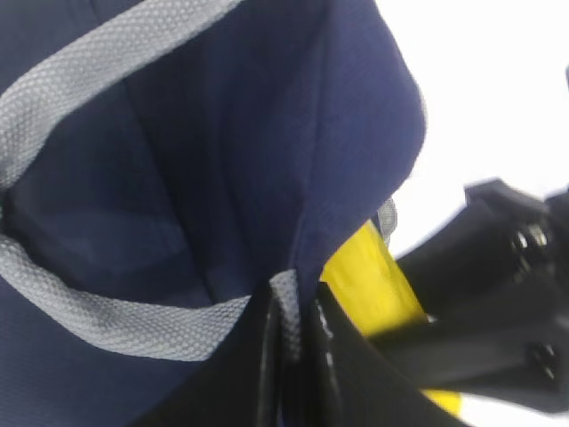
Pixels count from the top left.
Q1. If I'm looking through this camera, how far away is the surface at (430,150), in millimeters? A rough figure will do. Tell me briefly.
A1. Roughly 423 millimeters.

Q2. Give the depth of the surface at (532,52) relative to the camera. Report lengths in millimeters. A rough figure will do. Tell me briefly.
A2. 537 millimeters.

Q3. Which has the larger depth value, the surface at (508,173) or the surface at (399,239)? Tell me briefly.
A3. The surface at (508,173) is the farther one.

Q4. Distance of the surface at (177,398) from the lens, in millimeters? A rough figure will do. Tell me briefly.
A4. Maybe 67 millimeters.

